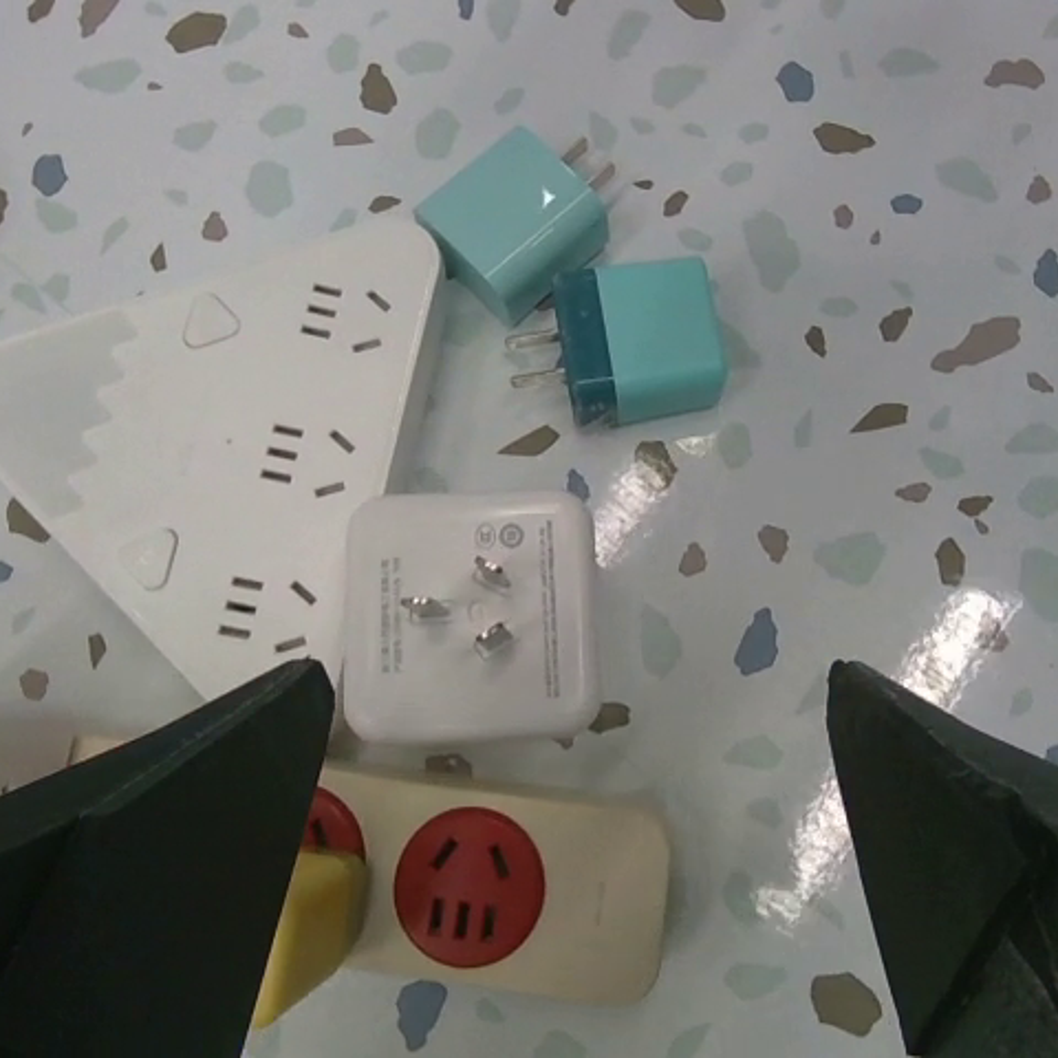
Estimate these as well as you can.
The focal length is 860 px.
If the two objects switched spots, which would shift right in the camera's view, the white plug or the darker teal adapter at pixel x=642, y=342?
the white plug
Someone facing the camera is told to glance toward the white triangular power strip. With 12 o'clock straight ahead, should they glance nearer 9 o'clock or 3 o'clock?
3 o'clock
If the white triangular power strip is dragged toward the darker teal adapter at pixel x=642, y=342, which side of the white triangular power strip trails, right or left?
left
